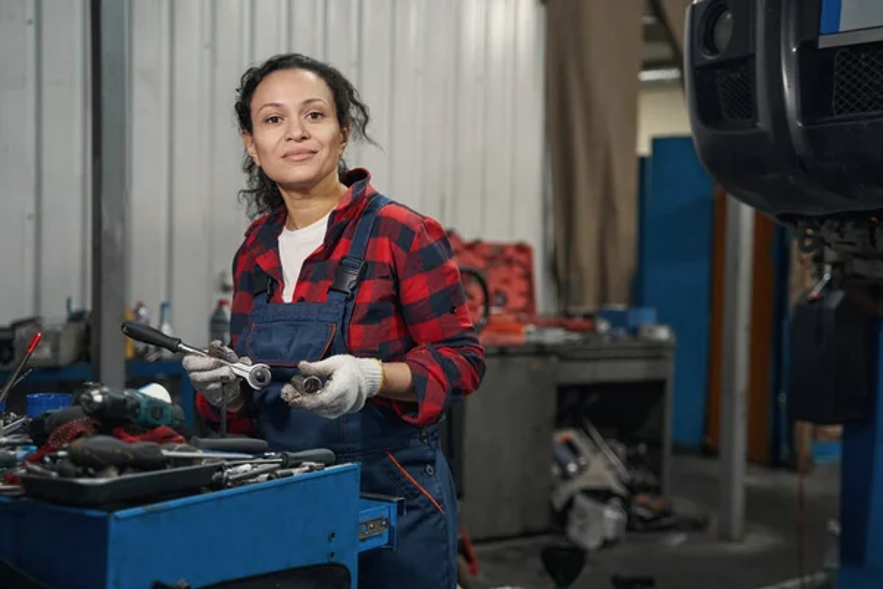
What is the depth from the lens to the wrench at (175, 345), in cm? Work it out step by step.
Edges: (122, 331), (271, 380)
True span across the line of sight ≈ 22.4 cm
Apparent span = sqrt((271 - 122)^2 + (380 - 331)^2) = 157 px
Focal length ≈ 950 px
Depth = focal length * true span / apparent span = 950 * 22.4 / 157 = 135.5 cm
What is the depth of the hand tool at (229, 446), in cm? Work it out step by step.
Edges: (189, 442), (269, 446)
True span across the line of sight ≈ 10.1 cm
Apparent span = sqrt((269 - 189)^2 + (446 - 442)^2) = 80 px
Depth = focal length * true span / apparent span = 950 * 10.1 / 80 = 119.9 cm
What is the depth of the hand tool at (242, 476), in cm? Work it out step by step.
Edges: (211, 480), (280, 467)
True span across the line of sight ≈ 7.9 cm
Apparent span = sqrt((280 - 211)^2 + (480 - 467)^2) = 70 px
Depth = focal length * true span / apparent span = 950 * 7.9 / 70 = 107.2 cm
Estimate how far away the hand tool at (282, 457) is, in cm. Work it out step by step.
Edges: (241, 461), (336, 458)
True span across the line of sight ≈ 11.8 cm
Apparent span = sqrt((336 - 241)^2 + (461 - 458)^2) = 95 px
Depth = focal length * true span / apparent span = 950 * 11.8 / 95 = 118.0 cm
